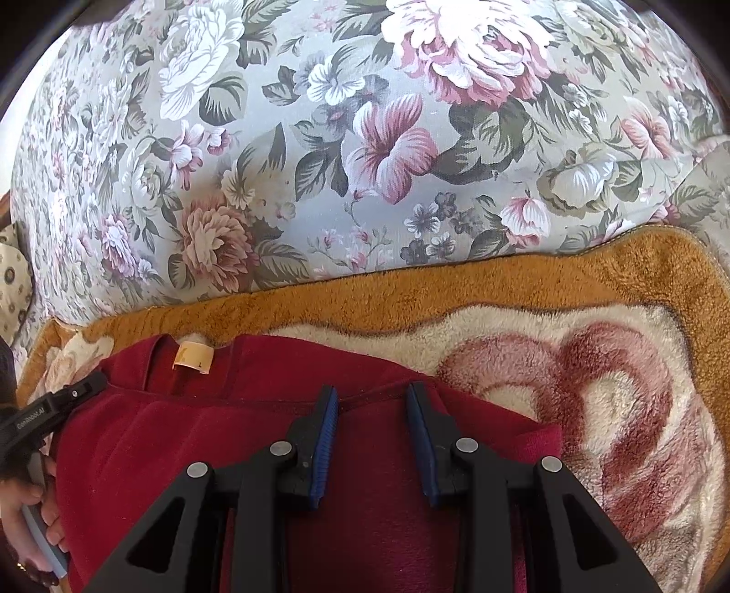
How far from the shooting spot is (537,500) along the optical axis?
57 mm

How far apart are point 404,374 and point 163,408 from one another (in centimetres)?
13.6

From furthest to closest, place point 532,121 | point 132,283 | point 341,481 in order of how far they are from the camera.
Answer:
point 132,283 → point 532,121 → point 341,481

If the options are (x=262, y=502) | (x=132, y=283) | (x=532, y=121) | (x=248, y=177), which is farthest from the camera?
(x=132, y=283)

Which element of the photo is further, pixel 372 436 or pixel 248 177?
pixel 248 177

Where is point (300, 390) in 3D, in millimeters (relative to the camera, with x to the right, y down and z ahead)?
(-33, 33, 134)

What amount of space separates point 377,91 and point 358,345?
0.158m

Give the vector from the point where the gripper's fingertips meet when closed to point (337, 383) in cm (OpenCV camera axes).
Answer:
(-1.5, -0.8, 0.2)

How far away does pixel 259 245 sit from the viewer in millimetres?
200

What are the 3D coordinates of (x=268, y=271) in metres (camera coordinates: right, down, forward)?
(-0.080, -0.042, 0.216)

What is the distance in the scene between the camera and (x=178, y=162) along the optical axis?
16.5 cm

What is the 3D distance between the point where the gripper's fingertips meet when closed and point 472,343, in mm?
59

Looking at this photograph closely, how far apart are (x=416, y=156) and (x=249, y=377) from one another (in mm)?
162

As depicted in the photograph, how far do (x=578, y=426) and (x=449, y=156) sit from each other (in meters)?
0.159

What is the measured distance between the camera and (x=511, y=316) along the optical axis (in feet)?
0.465

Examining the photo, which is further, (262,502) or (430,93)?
(430,93)

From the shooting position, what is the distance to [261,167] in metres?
0.163

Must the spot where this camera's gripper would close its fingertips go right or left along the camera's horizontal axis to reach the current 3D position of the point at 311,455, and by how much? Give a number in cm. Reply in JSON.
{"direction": "left", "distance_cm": 1.8}

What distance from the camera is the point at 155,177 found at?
172 millimetres

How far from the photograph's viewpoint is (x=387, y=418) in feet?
0.373

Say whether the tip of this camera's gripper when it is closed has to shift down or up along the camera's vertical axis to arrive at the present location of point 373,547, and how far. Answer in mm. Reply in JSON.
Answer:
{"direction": "down", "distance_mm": 43}

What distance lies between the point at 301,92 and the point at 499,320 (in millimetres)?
190

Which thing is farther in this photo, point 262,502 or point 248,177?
point 248,177

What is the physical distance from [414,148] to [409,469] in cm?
16.7

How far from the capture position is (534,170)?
5.31 inches

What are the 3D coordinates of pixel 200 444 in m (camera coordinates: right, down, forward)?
(-0.080, 0.058, 0.109)

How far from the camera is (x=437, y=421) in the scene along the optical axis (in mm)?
91
